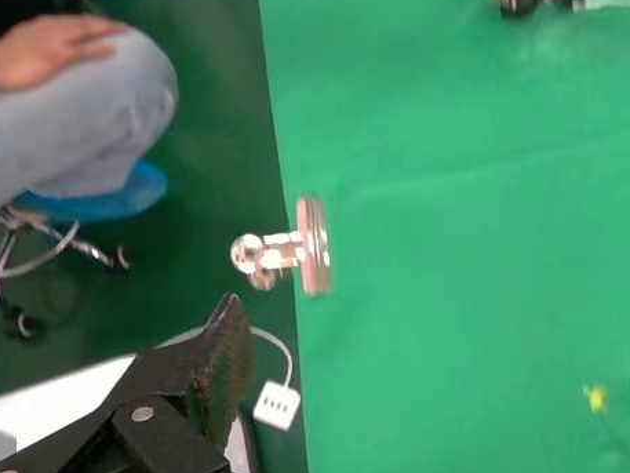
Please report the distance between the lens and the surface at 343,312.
40 centimetres
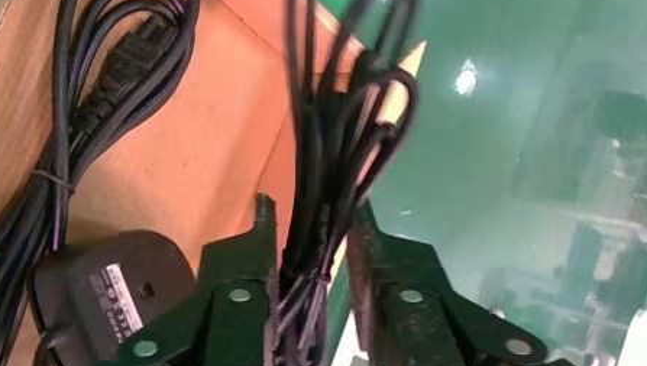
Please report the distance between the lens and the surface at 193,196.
33 centimetres
